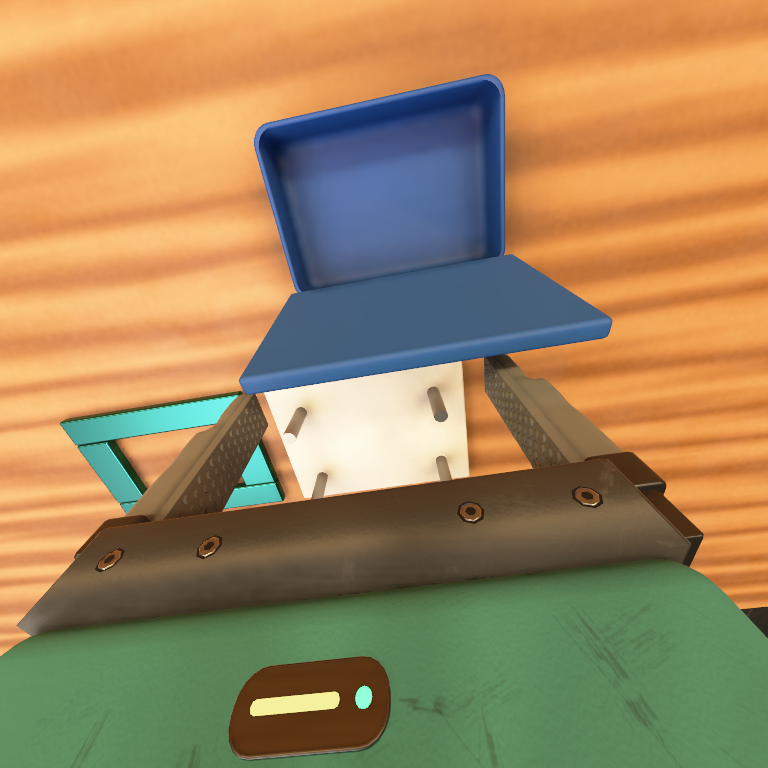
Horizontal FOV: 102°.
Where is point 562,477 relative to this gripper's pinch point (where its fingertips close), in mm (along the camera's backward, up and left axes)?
(93, -14, -41)

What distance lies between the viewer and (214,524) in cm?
6.5

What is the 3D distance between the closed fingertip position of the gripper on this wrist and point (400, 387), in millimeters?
96

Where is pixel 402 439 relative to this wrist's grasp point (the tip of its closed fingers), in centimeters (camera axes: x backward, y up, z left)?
(-11.6, -4.4, -2.3)

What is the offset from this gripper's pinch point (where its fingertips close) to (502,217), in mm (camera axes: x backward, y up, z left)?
(-23, 99, -74)

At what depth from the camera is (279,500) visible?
299 millimetres

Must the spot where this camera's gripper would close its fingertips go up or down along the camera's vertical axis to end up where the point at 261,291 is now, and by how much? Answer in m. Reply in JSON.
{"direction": "up", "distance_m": 0.070}

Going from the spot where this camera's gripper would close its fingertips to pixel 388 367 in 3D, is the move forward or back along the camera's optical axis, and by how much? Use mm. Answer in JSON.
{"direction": "back", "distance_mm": 44}

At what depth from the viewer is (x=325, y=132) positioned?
0.580 ft

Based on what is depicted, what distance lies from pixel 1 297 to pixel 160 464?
0.167m

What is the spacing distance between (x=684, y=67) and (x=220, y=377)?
35.3 centimetres

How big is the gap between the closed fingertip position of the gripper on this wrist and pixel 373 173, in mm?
138

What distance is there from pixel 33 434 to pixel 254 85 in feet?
1.100

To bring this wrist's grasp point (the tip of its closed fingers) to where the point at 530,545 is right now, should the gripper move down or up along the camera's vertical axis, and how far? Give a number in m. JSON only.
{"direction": "down", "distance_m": 0.022}

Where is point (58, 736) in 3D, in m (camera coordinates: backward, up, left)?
(-0.038, -0.043, 0.040)

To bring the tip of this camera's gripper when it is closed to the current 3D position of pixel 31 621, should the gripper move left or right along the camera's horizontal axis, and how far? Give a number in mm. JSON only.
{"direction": "left", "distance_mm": 53}

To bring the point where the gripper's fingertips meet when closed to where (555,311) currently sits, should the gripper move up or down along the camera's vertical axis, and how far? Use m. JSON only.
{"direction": "up", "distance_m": 0.030}

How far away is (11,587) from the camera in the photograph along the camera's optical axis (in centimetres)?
36.9

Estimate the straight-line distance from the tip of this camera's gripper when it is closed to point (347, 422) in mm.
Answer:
115

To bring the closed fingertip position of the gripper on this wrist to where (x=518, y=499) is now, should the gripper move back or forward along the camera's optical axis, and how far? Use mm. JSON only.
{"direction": "back", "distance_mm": 95}
